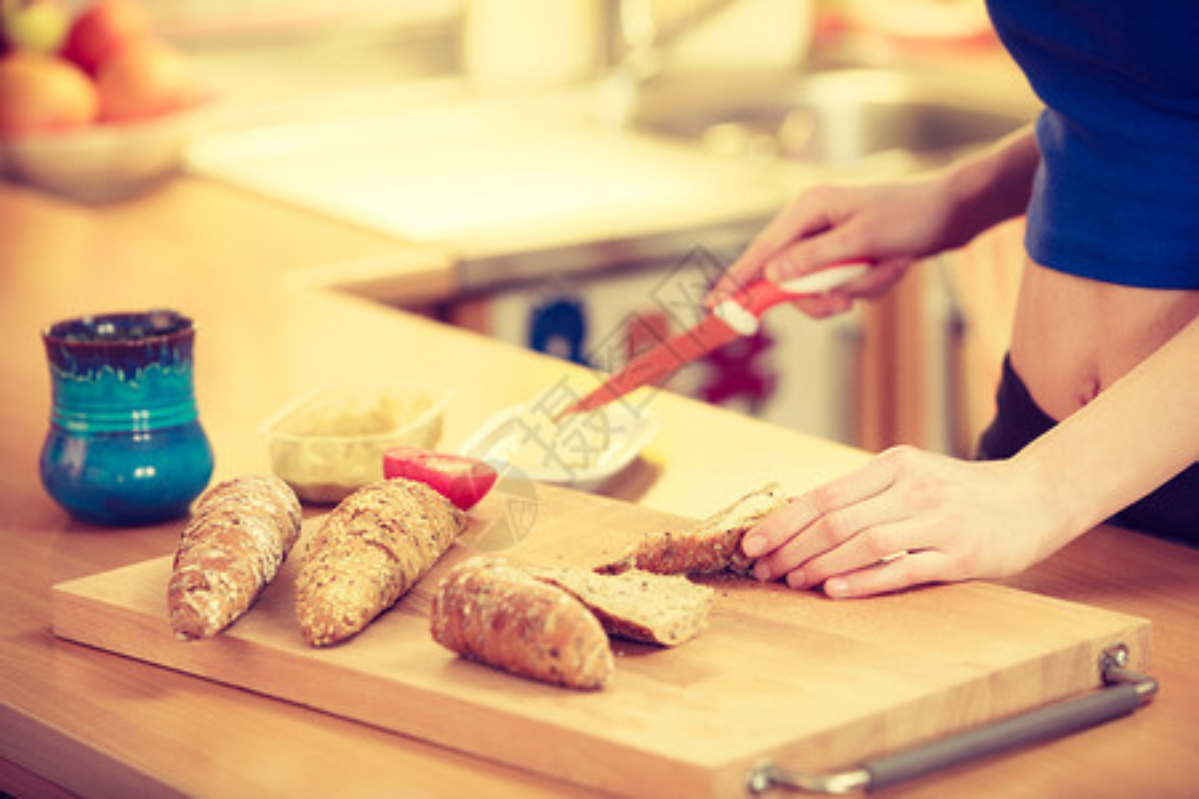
Operator: depth check: the small glass bowl at pixel column 350, row 435 vs the apple at pixel column 145, row 83, which is farther
Robot: the apple
Operator: Which is at a greater distance from the camera, the stainless steel sink at pixel column 832, row 113 or the seeded bread roll at pixel column 702, row 541?
Robot: the stainless steel sink
Operator: Can you tell whether the teal glazed cup at pixel column 123, row 419 is broader than 0.1 m? True or false?
Robot: false
Operator: Can you estimate how far the seeded bread roll at pixel column 702, row 541 is from the small glass bowl at pixel column 350, row 435? Roughly is fine.
Robot: approx. 0.3 m
